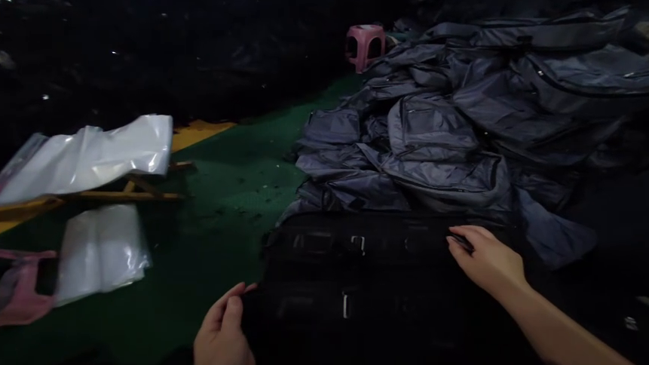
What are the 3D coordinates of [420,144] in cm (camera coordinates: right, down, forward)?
(42.1, -22.0, 99.0)

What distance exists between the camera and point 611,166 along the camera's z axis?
84.5 cm

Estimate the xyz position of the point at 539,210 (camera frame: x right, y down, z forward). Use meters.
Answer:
(0.746, 0.129, 0.760)

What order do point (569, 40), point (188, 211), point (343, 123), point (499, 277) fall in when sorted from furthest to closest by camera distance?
point (343, 123)
point (188, 211)
point (569, 40)
point (499, 277)

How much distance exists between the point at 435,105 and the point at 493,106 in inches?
9.49

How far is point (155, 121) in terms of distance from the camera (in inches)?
42.26

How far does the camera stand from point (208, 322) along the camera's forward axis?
330mm

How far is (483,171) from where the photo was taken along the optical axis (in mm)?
862

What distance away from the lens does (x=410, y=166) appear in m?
0.989

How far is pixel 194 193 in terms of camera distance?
125.9cm

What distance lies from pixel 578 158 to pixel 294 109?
153.1cm

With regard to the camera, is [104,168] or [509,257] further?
[104,168]

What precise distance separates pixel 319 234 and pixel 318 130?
3.780ft

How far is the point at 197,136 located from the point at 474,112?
1.640 meters

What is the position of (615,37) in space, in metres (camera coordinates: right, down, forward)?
(1.022, -0.675, 0.693)

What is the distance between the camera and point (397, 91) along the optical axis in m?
1.291

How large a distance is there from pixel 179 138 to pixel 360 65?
69.33 inches

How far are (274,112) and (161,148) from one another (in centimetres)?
82.2

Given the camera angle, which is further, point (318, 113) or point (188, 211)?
point (318, 113)

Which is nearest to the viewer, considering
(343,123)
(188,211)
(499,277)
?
(499,277)

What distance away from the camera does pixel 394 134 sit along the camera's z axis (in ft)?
3.603

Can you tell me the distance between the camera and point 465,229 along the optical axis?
37.5cm
